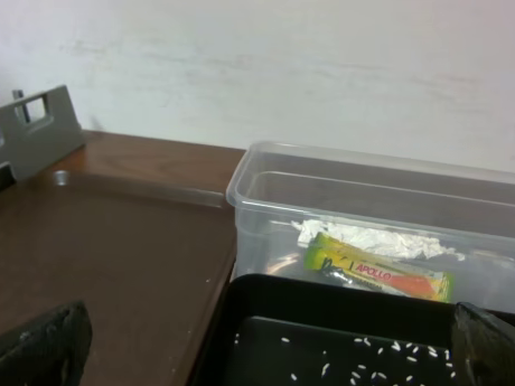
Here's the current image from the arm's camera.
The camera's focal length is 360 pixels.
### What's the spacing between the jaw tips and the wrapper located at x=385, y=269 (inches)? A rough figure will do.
9

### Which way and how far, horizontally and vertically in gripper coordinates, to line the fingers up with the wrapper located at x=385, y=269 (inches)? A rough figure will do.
4 to the right, then 4 down

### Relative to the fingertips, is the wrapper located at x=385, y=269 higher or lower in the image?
higher

